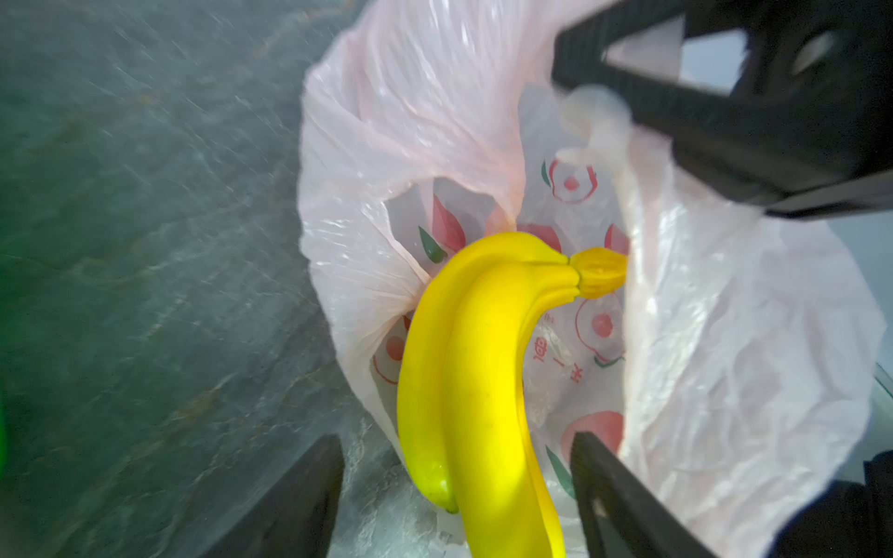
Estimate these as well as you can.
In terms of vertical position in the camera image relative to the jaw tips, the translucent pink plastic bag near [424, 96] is further up.
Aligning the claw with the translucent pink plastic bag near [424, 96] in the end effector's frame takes 1.0 cm left and 9.1 cm up.
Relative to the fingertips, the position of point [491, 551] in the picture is lower.
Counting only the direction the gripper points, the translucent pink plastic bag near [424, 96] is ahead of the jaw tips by 6.9 cm.
